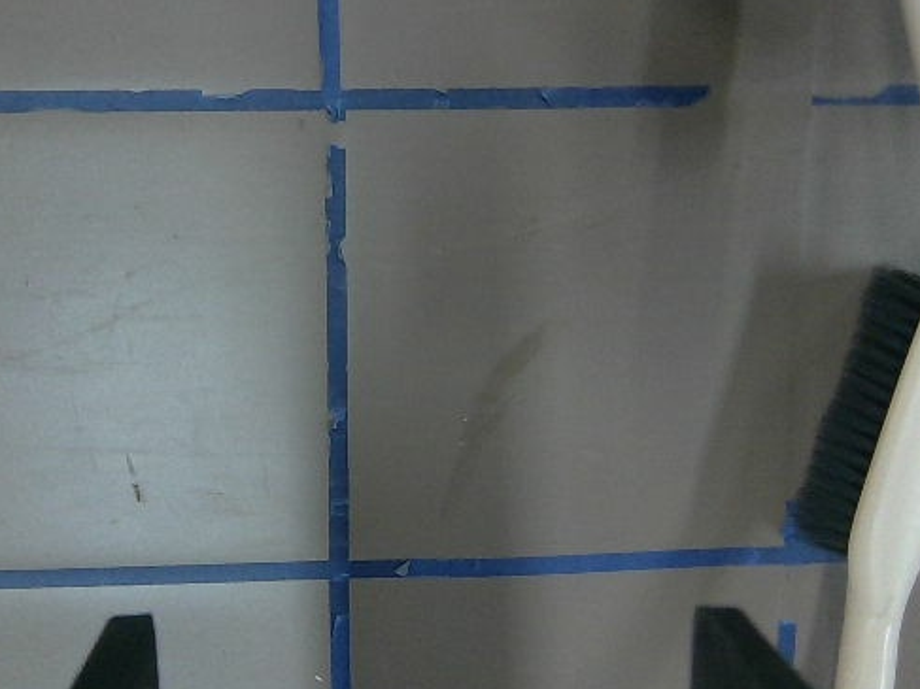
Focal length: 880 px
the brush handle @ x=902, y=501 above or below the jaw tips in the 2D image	Above.
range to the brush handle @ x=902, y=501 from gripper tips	34.0 cm.
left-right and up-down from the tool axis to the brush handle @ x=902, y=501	23.8 cm to the right, then 5.2 cm down.
